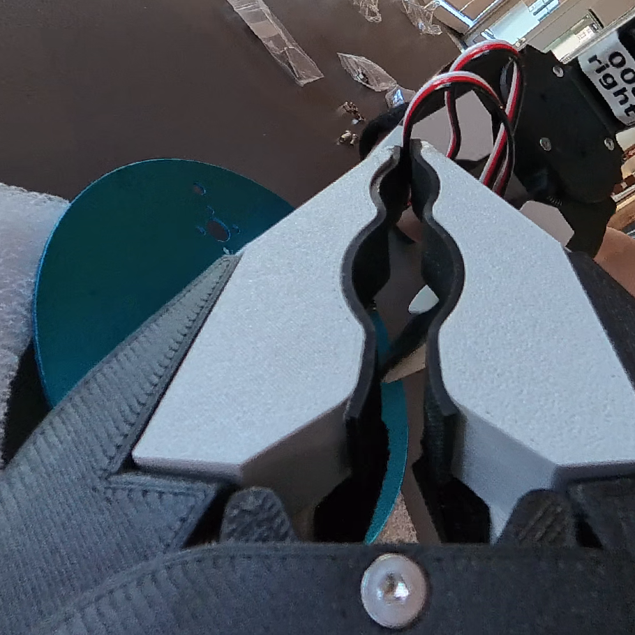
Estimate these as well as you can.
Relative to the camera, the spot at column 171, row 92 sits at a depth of 21.9 cm.
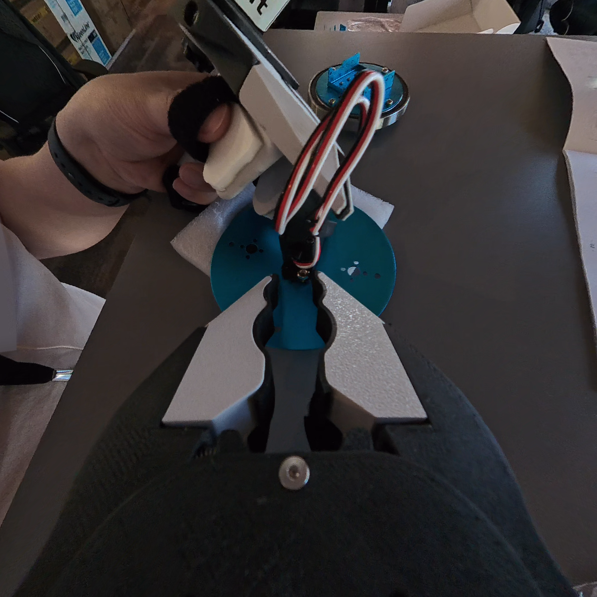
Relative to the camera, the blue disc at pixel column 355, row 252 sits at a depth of 16.7 cm.
